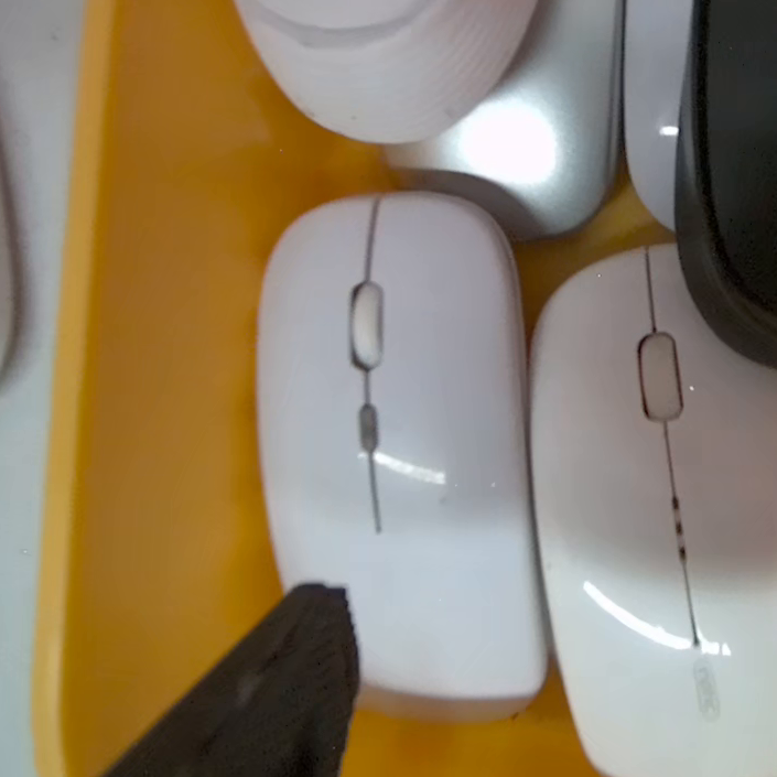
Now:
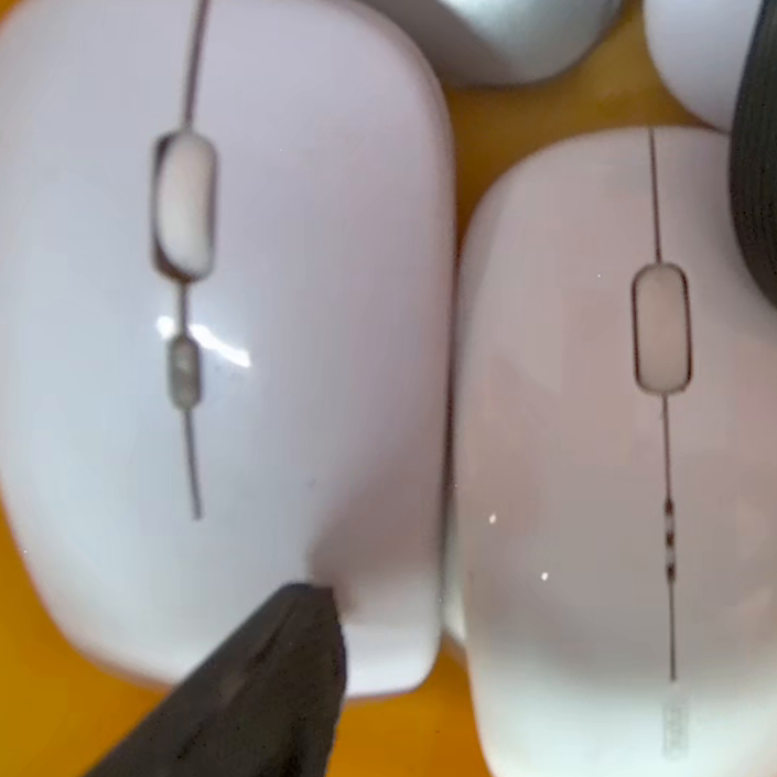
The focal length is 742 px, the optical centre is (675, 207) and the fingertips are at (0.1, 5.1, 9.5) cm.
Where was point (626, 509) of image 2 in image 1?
[644, 506]
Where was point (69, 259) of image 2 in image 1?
[308, 367]
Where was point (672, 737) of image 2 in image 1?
[705, 697]
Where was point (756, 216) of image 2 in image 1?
[693, 281]
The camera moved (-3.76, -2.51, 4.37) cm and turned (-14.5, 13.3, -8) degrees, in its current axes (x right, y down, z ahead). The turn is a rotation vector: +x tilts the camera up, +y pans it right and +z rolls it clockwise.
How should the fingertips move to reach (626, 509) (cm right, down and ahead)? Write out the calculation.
In image 1: (644, 506)
Lens distortion: small
With the camera's turn undone = (644, 506) rotated by (14.5, -13.3, 8) degrees = (446, 293)
Parallax in y = 293 - 509 = -216 px
Pixels from centre = 293 - 207 = 86 px
Depth = (focal length · move down - pixels from centre · move ahead) / parallax = (742 · (-2.51) - 86 · 4.37) / (-216) = (-1862.42 - 375.82) / (-216) = -2238.24 / (-216) = 10.4 cm
Right of the camera ≈ -0.7 cm
Down from the camera ≈ 3.9 cm
From the fingertips = (right, down, depth) - fingertips = (-0.7, 3.9, 10.4) - (0.1, 5.1, 9.5) = (-0.8, -1.2, 0.9) cm
Between the fingers? maybe
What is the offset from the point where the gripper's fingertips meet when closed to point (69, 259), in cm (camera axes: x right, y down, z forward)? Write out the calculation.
In image 1: (308, 367)
Lens distortion: small, but non-square pixels can throw off triangulation
Estimated depth ≈ 8.9 cm
Right of the camera = (x - centre x) · depth / focal length = (69 - 675) · 8.9 / 742 = -7.3 cm
Down from the camera = (y - centre y) · depth / focal length = (259 - 207) · 8.9 / 742 = 0.6 cm
From the fingertips = (right, down, depth) - fingertips = (-7.3, 0.6, 8.9) - (0.1, 5.1, 9.5) = (-7.4, -4.5, -0.6) cm
Between the fingers? no
